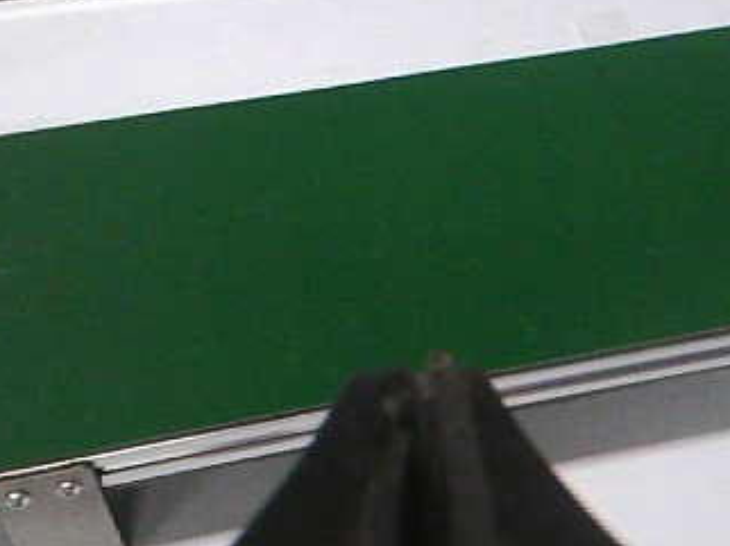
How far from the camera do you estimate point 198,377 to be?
372 millimetres

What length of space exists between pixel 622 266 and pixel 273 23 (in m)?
0.27

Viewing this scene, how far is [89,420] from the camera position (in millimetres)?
363

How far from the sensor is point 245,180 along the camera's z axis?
425mm

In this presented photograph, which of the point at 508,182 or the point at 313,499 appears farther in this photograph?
the point at 508,182

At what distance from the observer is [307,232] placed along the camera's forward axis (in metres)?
0.41

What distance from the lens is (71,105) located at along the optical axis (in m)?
0.55

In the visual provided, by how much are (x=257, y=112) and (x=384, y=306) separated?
0.11 m

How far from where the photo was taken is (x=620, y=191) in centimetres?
41.6

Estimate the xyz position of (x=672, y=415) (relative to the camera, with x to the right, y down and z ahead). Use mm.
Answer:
(121, 56, 438)

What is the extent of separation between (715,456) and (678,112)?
0.14 metres

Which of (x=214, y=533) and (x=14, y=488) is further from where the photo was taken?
(x=214, y=533)

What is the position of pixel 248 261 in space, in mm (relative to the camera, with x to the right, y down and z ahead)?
(-42, -4, 401)

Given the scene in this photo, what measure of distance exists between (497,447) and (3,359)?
1.012 feet

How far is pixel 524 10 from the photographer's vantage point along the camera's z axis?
23.06 inches

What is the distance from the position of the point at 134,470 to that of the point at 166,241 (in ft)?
0.28

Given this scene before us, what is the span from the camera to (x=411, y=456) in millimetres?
108

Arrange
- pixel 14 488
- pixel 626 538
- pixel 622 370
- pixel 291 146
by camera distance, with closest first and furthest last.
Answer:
pixel 14 488
pixel 622 370
pixel 626 538
pixel 291 146

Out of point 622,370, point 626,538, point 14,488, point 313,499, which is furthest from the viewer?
point 626,538

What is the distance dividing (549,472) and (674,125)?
364mm

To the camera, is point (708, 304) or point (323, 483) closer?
point (323, 483)

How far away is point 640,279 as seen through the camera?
390 mm

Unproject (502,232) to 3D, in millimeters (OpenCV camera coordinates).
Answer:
(50, -15, 406)
